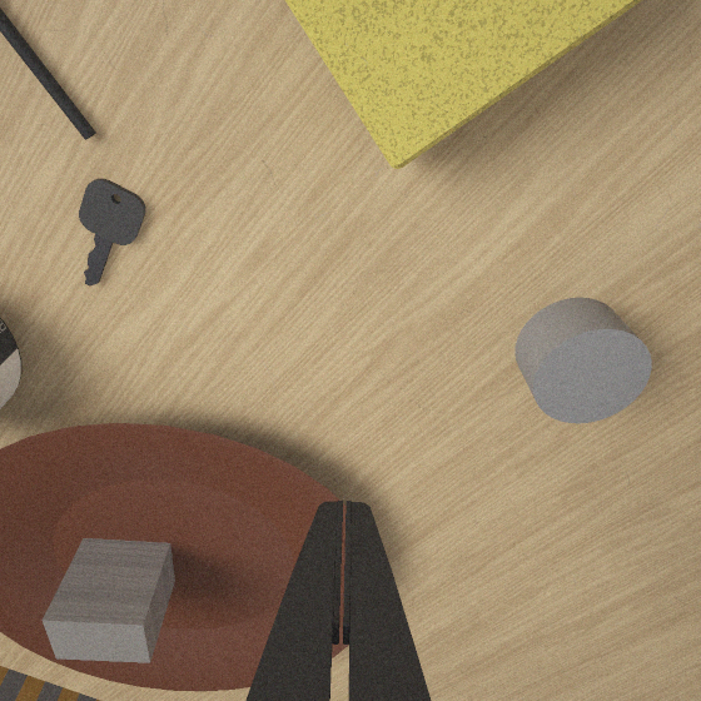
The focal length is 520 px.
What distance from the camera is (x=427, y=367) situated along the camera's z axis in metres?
0.262

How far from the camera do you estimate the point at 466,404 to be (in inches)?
10.84

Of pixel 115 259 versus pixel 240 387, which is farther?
pixel 240 387

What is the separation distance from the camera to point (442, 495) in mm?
312

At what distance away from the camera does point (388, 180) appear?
213 mm

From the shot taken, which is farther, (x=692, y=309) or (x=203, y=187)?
(x=692, y=309)

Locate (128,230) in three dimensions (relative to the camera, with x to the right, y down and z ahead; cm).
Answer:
(-9.3, -5.0, 22.0)

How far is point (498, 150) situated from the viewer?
0.207 m

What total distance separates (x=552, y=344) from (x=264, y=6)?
170mm

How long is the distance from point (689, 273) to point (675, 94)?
3.12 inches

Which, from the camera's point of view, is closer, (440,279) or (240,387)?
(440,279)

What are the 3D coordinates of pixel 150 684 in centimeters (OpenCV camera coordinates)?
(-14.9, 24.8, 38.9)

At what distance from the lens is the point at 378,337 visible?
25.3 cm

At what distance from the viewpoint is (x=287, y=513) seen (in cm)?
30.6

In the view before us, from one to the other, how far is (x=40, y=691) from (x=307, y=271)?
67.5 cm

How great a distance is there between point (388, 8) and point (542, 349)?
145 mm

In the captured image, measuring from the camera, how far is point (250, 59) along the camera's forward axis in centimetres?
19.0
